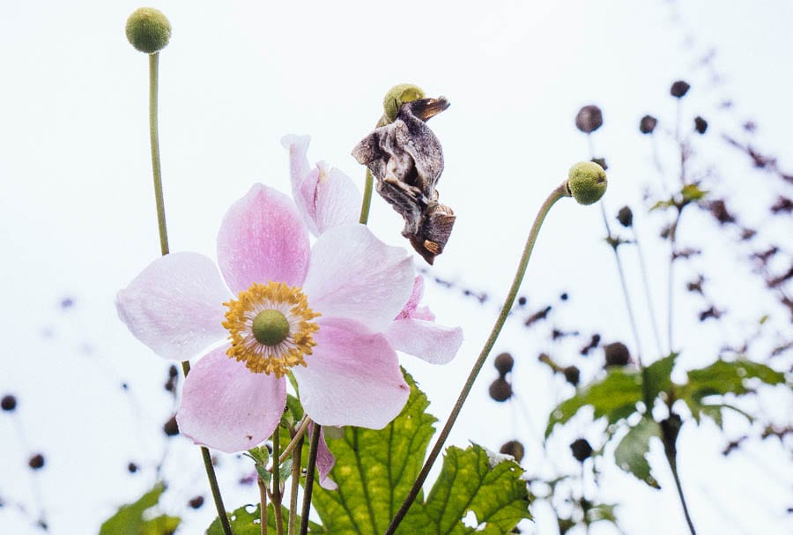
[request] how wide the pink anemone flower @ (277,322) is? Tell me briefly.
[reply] 2.3 inches wide.
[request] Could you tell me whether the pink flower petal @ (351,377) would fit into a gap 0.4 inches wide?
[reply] No.
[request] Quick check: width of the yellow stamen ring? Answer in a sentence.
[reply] It's about 0.8 inches across.
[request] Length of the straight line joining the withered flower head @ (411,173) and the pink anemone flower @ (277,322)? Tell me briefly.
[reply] Looks like 1.7 inches.
